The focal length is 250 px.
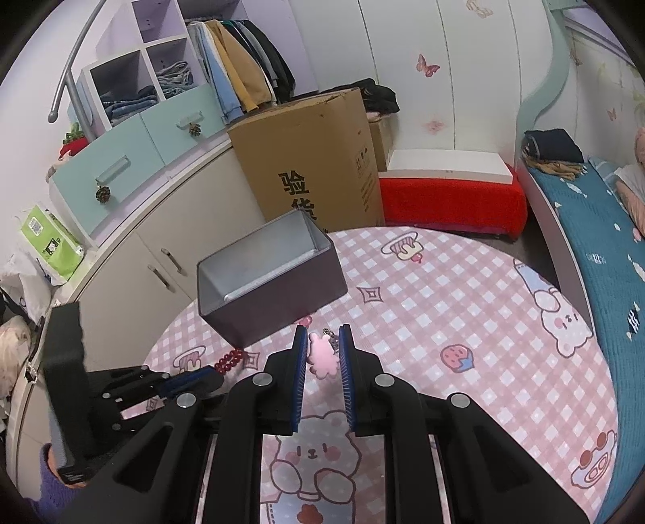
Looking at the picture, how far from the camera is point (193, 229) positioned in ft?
2.533

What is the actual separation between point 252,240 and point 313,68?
1.353 meters

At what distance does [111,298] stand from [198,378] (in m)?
0.590

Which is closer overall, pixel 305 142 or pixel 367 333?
pixel 367 333

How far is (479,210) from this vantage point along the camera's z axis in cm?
102.3

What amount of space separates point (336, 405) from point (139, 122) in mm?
961

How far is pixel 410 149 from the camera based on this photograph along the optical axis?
4.125 feet

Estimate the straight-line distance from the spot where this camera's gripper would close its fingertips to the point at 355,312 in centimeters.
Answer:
12.7

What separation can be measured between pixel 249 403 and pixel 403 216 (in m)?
1.289

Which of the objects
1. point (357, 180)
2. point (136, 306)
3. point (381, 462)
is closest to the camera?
point (381, 462)

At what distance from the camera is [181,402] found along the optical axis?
6.3cm

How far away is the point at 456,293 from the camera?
0.231 meters

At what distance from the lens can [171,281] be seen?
0.709 metres

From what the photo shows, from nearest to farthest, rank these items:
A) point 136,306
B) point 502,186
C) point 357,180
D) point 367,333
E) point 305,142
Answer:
point 367,333 → point 136,306 → point 305,142 → point 357,180 → point 502,186

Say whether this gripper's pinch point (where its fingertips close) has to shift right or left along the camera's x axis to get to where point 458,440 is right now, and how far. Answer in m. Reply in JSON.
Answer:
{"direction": "right", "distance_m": 0.037}

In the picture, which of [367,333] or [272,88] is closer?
[367,333]

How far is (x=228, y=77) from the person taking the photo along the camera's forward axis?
2.483 ft

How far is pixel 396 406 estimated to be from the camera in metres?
0.066

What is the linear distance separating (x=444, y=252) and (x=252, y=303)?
8.72 inches

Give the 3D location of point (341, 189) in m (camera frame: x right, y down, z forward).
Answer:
(0.061, -0.283, 0.840)

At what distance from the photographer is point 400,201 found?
3.837 feet

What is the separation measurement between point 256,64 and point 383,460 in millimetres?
1328

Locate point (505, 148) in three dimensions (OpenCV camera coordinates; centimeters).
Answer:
(103.0, -69.2, 100.9)

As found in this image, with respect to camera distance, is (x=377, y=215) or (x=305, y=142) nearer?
(x=305, y=142)

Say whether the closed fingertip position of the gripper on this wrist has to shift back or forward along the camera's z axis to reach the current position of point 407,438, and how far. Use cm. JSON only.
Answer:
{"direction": "back", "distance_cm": 7.7}

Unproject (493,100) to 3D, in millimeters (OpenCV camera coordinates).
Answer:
(891, -896, 848)

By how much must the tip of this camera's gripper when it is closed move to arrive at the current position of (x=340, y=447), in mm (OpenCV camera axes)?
(13, 105, 34)
